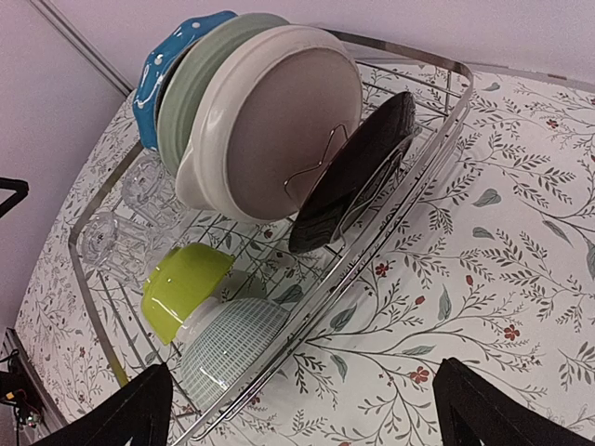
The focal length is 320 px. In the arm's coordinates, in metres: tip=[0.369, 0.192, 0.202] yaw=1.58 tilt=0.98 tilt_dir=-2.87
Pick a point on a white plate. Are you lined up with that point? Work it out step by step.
White plate: pixel (273, 102)
Going straight down, the gripper lands at: (381, 374)
Error right in the image ≈ -0.030 m
Error up in the image ≈ 0.176 m
Image right, in the arm's axes = (cos(yaw), sin(yaw)) = (cos(1.58), sin(1.58)) = (-0.009, 1.000)
Image up, in the arm's axes = (-sin(yaw), cos(yaw)) = (-1.000, -0.009)
Move = error right · image right + error up · image up = -0.030 · (-0.009, 1.000) + 0.176 · (-1.000, -0.009) = (-0.176, -0.032) m
Target = tip + move = (0.369, 0.192) + (-0.176, -0.032) = (0.193, 0.160) m
Length of the move = √((-0.176)² + (-0.032)²) = 0.179 m
Lined up (within 0.02 m)? 0.179 ≥ 0.02, so no
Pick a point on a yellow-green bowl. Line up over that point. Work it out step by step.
Yellow-green bowl: pixel (191, 271)
Going straight down, the gripper lands at: (381, 374)
Error right in the image ≈ -0.137 m
Error up in the image ≈ 0.086 m
Image right, in the arm's axes = (cos(yaw), sin(yaw)) = (cos(1.58), sin(1.58)) = (-0.009, 1.000)
Image up, in the arm's axes = (-sin(yaw), cos(yaw)) = (-1.000, -0.009)
Move = error right · image right + error up · image up = -0.137 · (-0.009, 1.000) + 0.086 · (-1.000, -0.009) = (-0.085, -0.138) m
Target = tip + move = (0.369, 0.192) + (-0.085, -0.138) = (0.284, 0.054) m
Length of the move = √((-0.085)² + (-0.138)²) = 0.162 m
Lined up before the move (within 0.02 m)? 0.162 ≥ 0.02, so no
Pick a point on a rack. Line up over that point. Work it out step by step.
Rack: pixel (112, 299)
Going straight down, the gripper lands at: (381, 374)
Error right in the image ≈ -0.381 m
Error up in the image ≈ 0.098 m
Image right, in the arm's axes = (cos(yaw), sin(yaw)) = (cos(1.58), sin(1.58)) = (-0.009, 1.000)
Image up, in the arm's axes = (-sin(yaw), cos(yaw)) = (-1.000, -0.009)
Move = error right · image right + error up · image up = -0.381 · (-0.009, 1.000) + 0.098 · (-1.000, -0.009) = (-0.095, -0.382) m
Target = tip + move = (0.369, 0.192) + (-0.095, -0.382) = (0.274, -0.190) m
Length of the move = √((-0.095)² + (-0.382)²) = 0.394 m
Lined up before the move (within 0.02 m)? 0.394 ≥ 0.02, so no
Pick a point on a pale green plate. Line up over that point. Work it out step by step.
Pale green plate: pixel (191, 79)
Going straight down, the gripper lands at: (381, 374)
Error right in the image ≈ -0.089 m
Error up in the image ≈ 0.205 m
Image right, in the arm's axes = (cos(yaw), sin(yaw)) = (cos(1.58), sin(1.58)) = (-0.009, 1.000)
Image up, in the arm's axes = (-sin(yaw), cos(yaw)) = (-1.000, -0.009)
Move = error right · image right + error up · image up = -0.089 · (-0.009, 1.000) + 0.205 · (-1.000, -0.009) = (-0.204, -0.091) m
Target = tip + move = (0.369, 0.192) + (-0.204, -0.091) = (0.165, 0.101) m
Length of the move = √((-0.204)² + (-0.091)²) = 0.223 m
Lined up before the move (within 0.02 m)? 0.223 ≥ 0.02, so no
